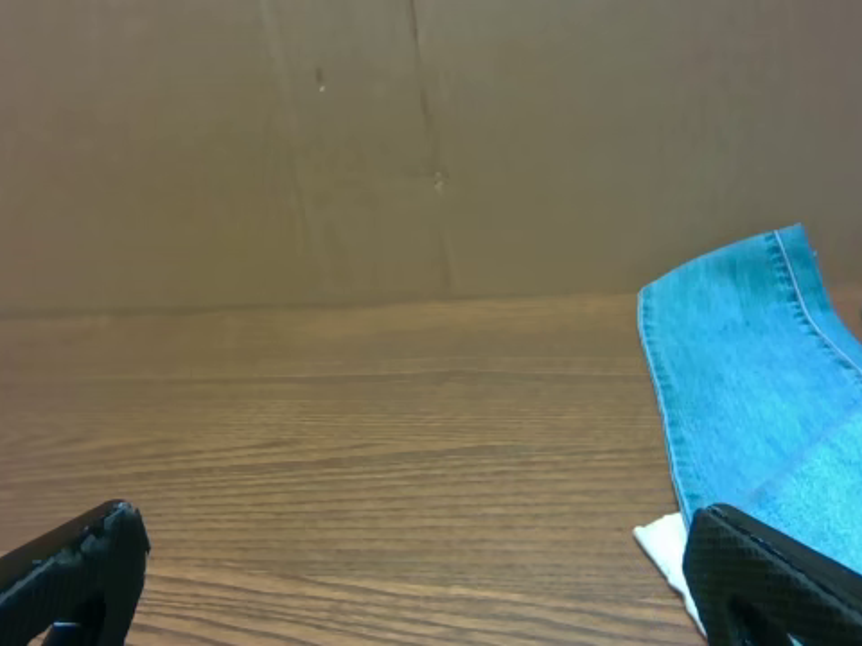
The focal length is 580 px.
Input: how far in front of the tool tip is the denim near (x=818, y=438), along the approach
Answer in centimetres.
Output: 21.1 cm
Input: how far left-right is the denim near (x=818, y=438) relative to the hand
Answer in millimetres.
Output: 236 mm to the right
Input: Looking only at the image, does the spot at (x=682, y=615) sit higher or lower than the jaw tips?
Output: lower
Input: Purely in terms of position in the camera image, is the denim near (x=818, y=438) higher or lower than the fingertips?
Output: higher
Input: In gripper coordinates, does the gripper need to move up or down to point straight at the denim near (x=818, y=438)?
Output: down
